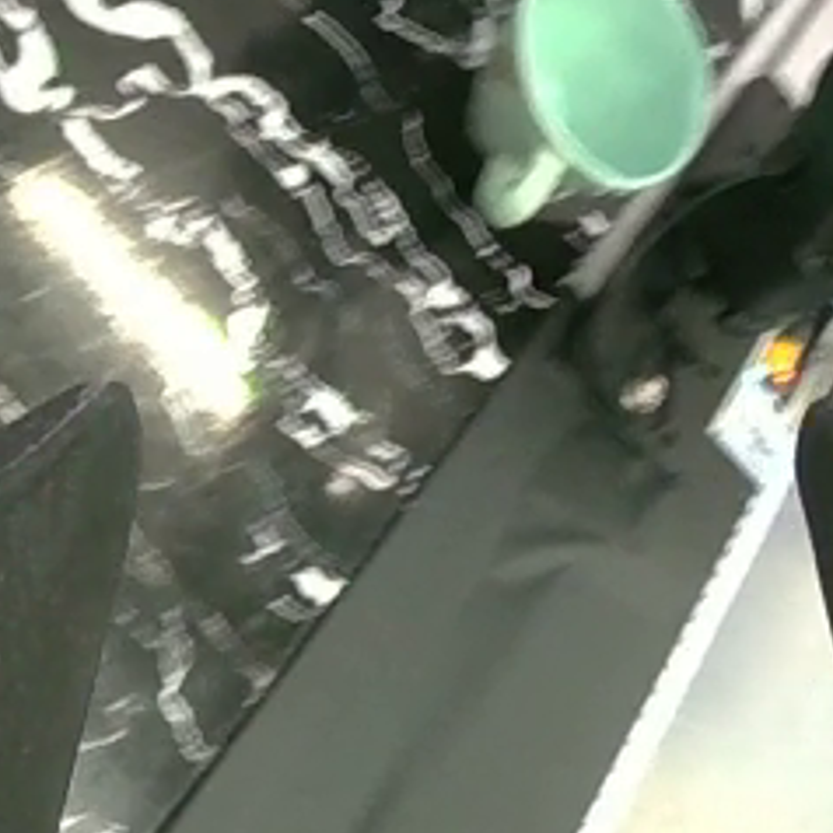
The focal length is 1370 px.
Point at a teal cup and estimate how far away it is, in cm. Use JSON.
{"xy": [593, 99], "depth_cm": 52.2}
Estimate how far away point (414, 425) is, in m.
0.47
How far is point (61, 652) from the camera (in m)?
0.12
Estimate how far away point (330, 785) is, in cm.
40.9
